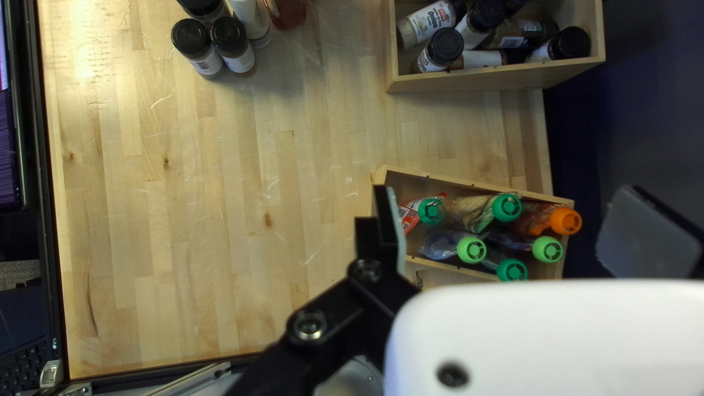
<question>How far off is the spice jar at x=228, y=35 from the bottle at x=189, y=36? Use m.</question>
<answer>0.048 m</answer>
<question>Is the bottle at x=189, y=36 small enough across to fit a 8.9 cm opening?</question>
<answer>yes</answer>
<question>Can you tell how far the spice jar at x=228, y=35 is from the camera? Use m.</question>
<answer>0.480 m</answer>
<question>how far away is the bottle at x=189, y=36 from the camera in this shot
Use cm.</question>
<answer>47.8 cm</answer>
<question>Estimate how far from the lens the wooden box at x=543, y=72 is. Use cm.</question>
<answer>53.5 cm</answer>
